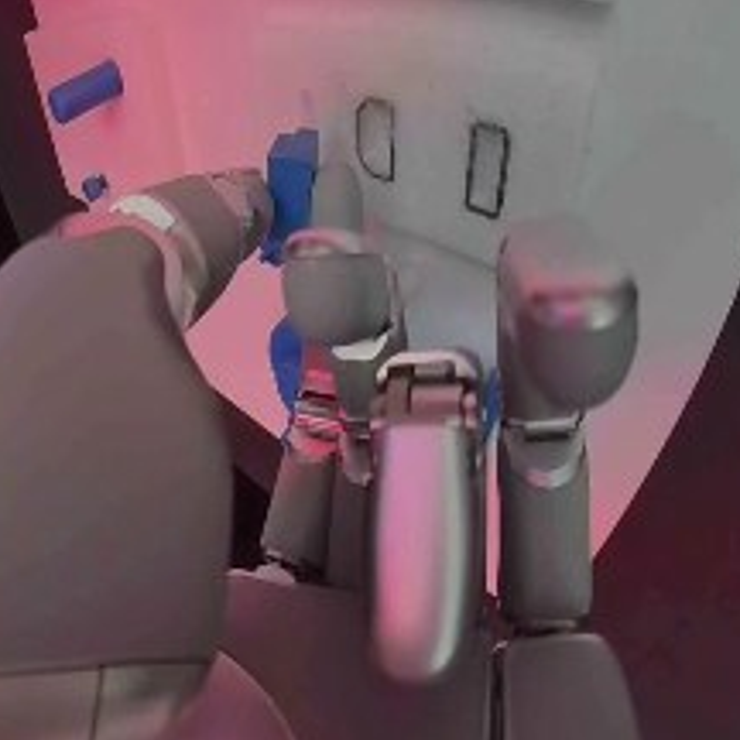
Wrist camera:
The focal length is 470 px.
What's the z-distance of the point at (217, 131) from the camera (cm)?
About 18.2 cm.
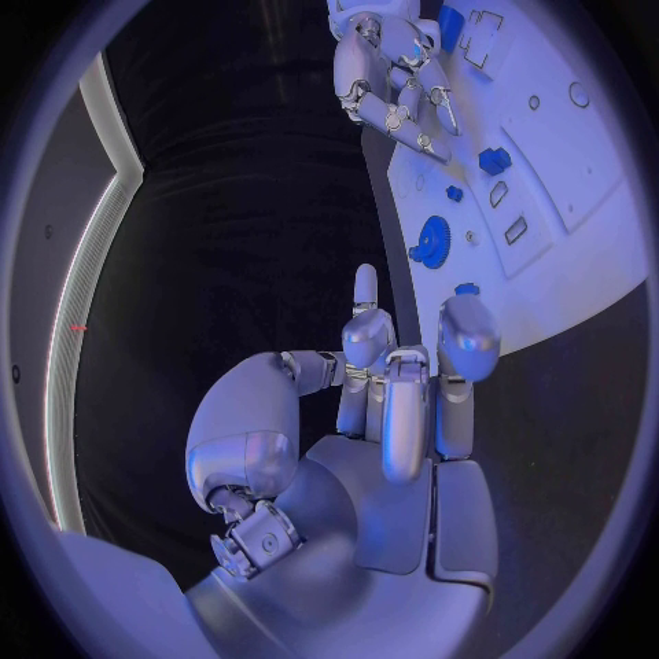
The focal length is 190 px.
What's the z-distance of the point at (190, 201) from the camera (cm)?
About 78.4 cm.
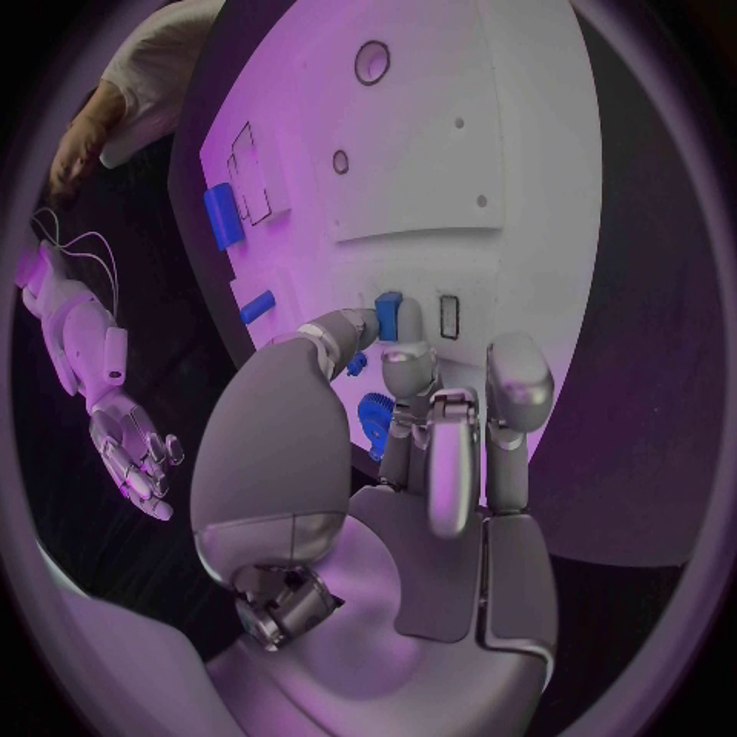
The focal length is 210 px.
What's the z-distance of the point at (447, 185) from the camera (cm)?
About 7.8 cm.
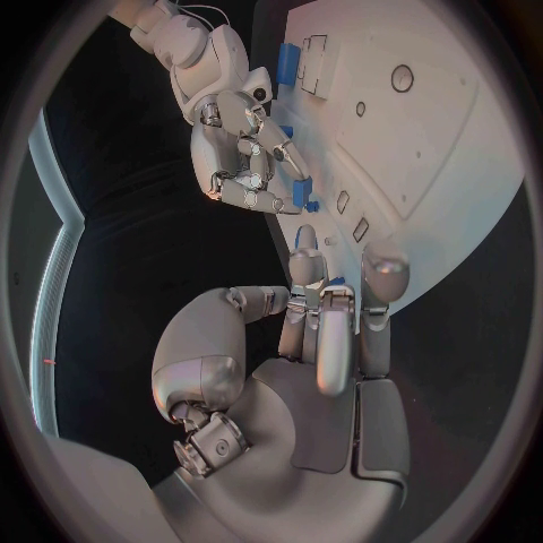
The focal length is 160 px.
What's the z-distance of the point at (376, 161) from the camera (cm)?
About 10.3 cm.
